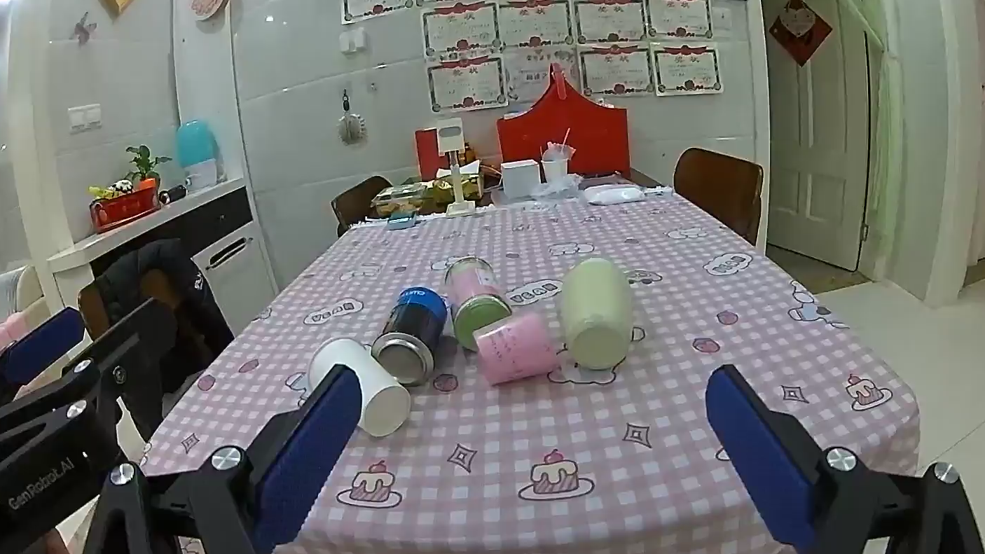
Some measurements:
- estimated width of the small pink cup near column 516, row 349 (cm): 6.8
- dist the white paper cup near column 384, row 396 to the small pink cup near column 516, row 349 (cm): 12.8
- the green lid near column 481, row 311 observed depth (cm): 45.4
